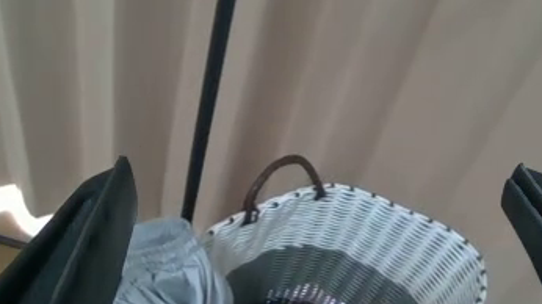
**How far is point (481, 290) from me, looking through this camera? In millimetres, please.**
The depth is 705 mm.

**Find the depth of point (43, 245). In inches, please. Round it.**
6 in from the camera.

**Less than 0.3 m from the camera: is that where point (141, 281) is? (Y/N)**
N

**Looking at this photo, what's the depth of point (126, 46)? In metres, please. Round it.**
It's 0.92 m away.

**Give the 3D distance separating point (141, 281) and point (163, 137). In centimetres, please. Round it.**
Around 52 cm.

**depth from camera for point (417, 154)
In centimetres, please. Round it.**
98 cm from the camera.

